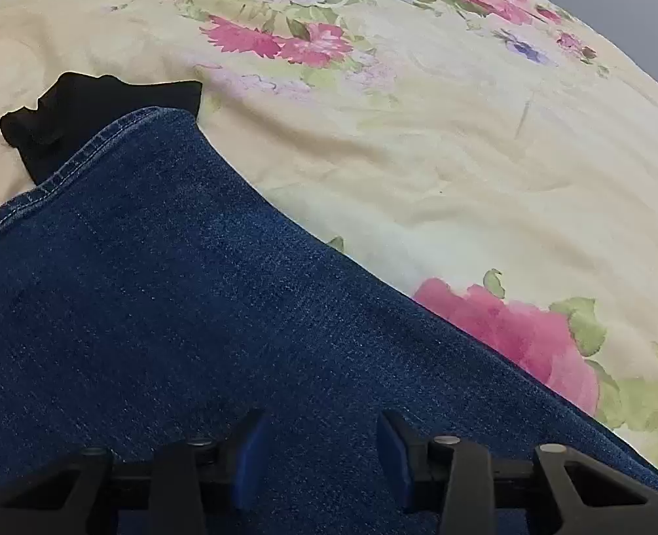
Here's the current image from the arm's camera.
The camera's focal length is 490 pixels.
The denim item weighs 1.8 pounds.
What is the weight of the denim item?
1.8 pounds

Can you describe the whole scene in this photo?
A dark blue denim item lies across a cream fabric printed with pink flowers and green leaves, with a piece of black cloth by its upper left edge. Two dark gripper fingers reach in from the bottom of the view, over the denim.

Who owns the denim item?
The photo can't show that.

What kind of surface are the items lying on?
They are lying on a cream fabric cover with a floral print, which looks like a bedspread.

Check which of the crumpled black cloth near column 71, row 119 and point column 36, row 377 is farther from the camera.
the crumpled black cloth near column 71, row 119

